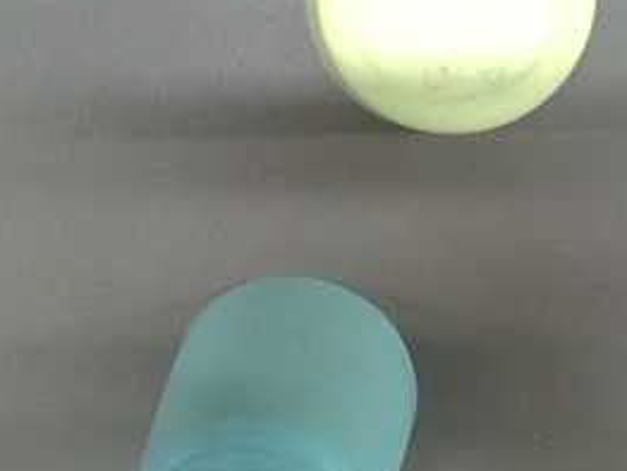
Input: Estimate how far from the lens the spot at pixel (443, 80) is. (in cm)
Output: 18.4
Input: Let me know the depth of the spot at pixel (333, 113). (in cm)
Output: 27.1
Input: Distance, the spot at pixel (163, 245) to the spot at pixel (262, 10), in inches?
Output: 3.0
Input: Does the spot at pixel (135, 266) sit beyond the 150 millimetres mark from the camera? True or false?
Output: True
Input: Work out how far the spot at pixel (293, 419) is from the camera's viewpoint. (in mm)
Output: 213
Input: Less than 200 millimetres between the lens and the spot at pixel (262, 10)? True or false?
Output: False
